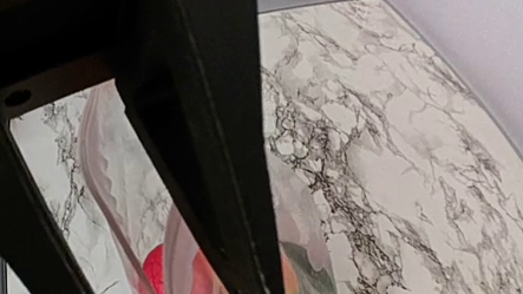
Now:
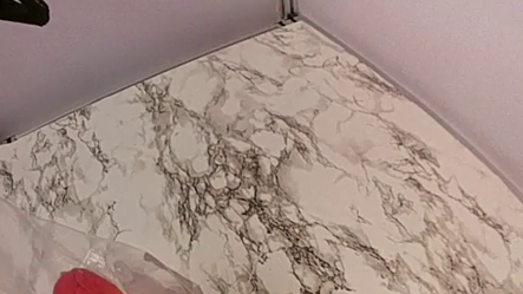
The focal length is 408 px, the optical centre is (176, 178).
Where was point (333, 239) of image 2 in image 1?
[395, 232]
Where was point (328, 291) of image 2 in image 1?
[385, 285]
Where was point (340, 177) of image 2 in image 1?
[408, 169]
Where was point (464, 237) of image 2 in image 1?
[515, 258]
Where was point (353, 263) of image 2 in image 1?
[411, 262]
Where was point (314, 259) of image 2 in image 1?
[375, 249]
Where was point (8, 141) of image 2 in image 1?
hidden
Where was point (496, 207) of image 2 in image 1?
out of view
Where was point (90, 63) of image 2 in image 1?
out of view
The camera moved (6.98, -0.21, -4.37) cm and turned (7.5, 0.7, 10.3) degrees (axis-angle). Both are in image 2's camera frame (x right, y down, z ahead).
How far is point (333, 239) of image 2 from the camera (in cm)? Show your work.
In image 1: (395, 232)
Lens distortion: too large to triangulate
Estimated depth ~ 45.1 cm
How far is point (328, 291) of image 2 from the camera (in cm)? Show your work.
In image 1: (385, 285)
Lens distortion: too large to triangulate
Estimated depth ~ 41.2 cm
